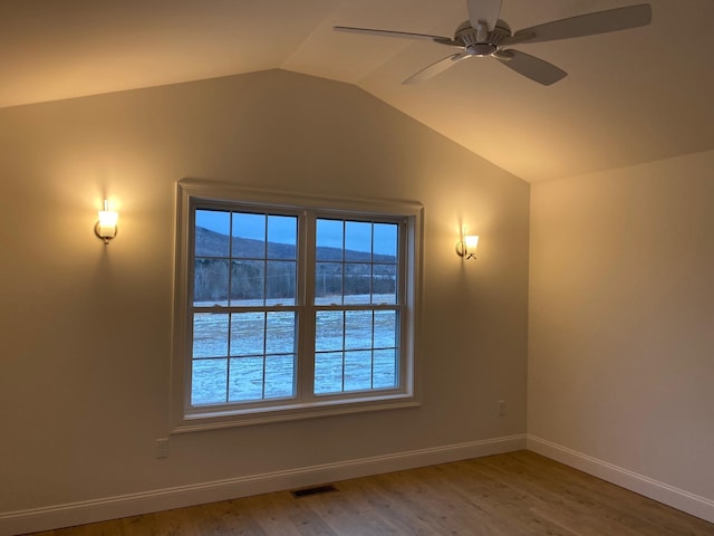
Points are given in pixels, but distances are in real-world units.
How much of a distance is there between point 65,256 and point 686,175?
4.01 metres

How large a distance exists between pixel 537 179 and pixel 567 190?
311mm

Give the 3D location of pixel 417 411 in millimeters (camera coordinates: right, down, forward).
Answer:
(491, 1157, 4051)

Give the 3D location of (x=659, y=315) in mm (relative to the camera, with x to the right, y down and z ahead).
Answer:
(2125, 333, 3521)

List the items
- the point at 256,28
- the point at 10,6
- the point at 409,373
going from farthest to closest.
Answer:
the point at 409,373 → the point at 256,28 → the point at 10,6

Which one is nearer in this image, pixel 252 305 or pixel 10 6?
pixel 10 6

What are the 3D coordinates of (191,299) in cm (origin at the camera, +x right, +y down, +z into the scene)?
(-113, 22, 342)

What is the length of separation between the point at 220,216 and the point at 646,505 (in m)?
3.53

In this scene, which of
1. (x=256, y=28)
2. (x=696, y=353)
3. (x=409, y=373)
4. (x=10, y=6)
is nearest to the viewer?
(x=10, y=6)

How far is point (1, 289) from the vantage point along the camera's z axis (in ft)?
9.32

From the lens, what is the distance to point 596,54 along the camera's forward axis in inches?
106

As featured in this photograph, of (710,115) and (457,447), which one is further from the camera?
(457,447)

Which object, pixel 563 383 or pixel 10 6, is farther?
pixel 563 383

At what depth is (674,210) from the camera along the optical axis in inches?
136

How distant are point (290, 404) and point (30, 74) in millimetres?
2540

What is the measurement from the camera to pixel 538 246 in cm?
452

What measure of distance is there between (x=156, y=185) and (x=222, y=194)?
415 mm

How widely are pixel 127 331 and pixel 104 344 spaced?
15 centimetres

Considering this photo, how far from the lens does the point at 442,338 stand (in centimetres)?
415

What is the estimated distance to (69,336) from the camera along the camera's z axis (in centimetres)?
299

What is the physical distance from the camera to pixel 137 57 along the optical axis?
2.66m

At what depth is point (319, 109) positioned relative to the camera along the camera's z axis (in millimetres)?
3725

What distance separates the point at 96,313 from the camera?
3.05 metres
